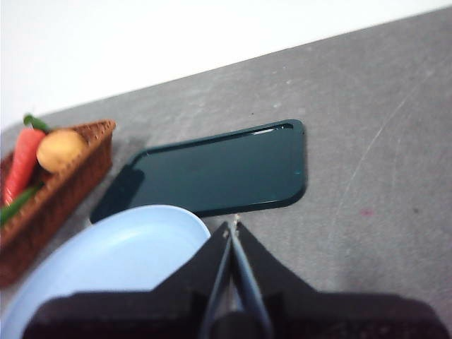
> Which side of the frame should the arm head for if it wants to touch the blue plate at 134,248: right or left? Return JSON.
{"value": "left"}
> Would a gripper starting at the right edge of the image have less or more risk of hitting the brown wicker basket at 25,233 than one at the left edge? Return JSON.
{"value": "less"}
